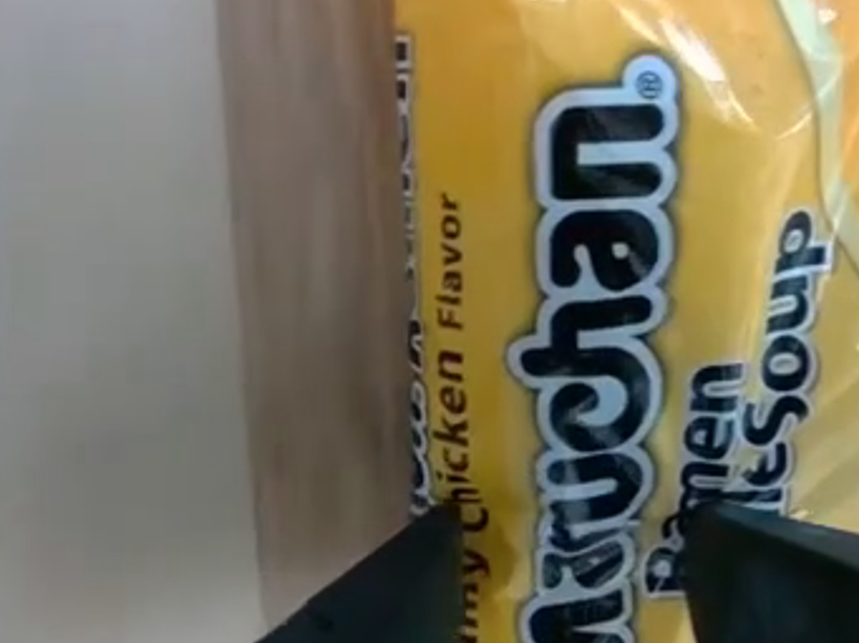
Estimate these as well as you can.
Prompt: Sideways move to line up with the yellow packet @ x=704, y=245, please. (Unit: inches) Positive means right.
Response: +0.5

